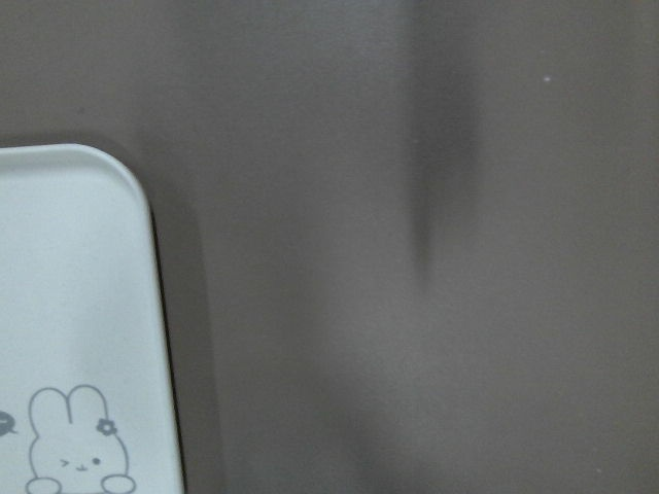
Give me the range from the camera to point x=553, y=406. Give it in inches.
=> 9.8 in.
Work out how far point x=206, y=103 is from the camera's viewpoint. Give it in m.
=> It's 0.223 m away.
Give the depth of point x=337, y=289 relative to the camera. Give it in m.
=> I'd say 0.237 m.
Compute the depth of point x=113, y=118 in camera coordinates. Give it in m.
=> Around 0.225 m.
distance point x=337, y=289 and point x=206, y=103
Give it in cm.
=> Straight line: 10.9 cm.
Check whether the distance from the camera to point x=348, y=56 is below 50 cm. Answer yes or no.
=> yes
